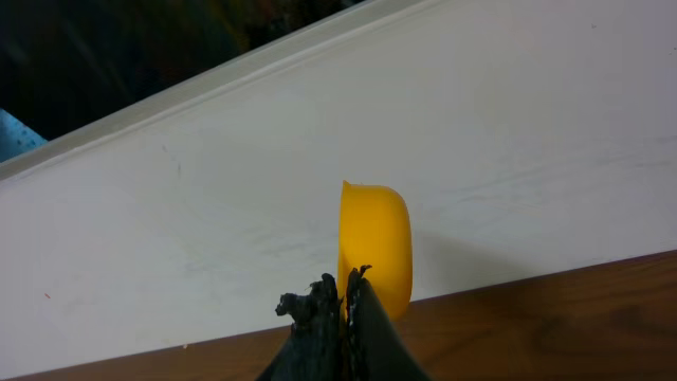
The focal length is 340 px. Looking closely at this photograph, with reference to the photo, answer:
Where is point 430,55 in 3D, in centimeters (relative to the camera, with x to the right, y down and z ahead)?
(9.3, -13.1, 33.7)

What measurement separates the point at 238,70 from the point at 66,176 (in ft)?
0.923

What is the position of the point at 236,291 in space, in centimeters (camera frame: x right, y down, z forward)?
(-14.6, 15.2, 50.7)

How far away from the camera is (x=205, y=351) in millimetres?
563

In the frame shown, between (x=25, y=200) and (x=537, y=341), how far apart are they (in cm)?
67.7

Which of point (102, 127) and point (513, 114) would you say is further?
point (102, 127)

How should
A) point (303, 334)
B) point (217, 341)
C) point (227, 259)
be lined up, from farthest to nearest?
point (217, 341) → point (227, 259) → point (303, 334)

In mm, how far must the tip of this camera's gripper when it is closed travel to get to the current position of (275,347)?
474

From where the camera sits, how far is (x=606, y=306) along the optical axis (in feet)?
1.238

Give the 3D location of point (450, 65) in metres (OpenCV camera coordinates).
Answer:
(0.114, -0.122, 0.339)

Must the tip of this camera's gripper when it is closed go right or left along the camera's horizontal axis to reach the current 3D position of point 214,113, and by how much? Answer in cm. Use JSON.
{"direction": "left", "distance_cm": 13.7}

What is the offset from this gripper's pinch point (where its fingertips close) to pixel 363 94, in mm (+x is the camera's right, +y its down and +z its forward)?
(30, -133, 266)

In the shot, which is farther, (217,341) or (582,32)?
(217,341)

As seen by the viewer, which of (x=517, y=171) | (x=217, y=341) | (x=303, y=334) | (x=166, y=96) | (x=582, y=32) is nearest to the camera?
(x=303, y=334)

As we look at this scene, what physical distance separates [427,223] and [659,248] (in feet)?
0.902

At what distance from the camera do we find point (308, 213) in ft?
1.418

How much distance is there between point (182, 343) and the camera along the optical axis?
57.4 cm

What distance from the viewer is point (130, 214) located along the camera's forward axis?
1.520ft

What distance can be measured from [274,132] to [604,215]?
0.393 meters

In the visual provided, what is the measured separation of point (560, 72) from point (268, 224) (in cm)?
36.4

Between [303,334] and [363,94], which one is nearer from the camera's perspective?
[303,334]

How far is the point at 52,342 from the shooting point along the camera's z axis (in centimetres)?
61.0

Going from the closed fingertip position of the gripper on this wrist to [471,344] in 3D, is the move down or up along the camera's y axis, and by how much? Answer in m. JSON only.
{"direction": "down", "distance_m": 0.148}

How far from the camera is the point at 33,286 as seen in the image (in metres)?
0.548

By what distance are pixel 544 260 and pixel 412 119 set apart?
255 mm

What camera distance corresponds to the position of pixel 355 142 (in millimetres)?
384

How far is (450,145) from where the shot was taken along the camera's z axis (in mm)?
375
